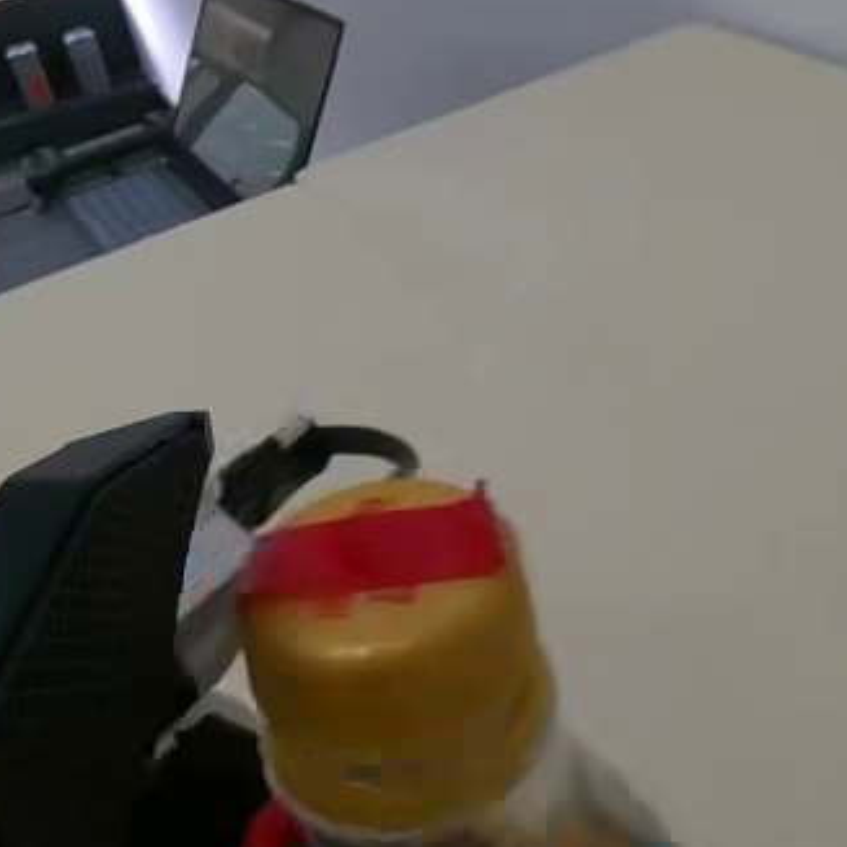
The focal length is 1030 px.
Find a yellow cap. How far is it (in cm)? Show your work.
Location: (402, 700)
Endpoints: (268, 734), (539, 647)
Apparent size = √((539 - 268)² + (734 - 647)²) = 285 px
Physical size ≈ 2.7 cm
Distance = focal length × physical size / apparent size = 1030 × 2.7 / 285 = 9.8 cm
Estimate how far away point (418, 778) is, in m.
0.092
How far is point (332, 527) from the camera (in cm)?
10.1
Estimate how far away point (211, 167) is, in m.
0.993
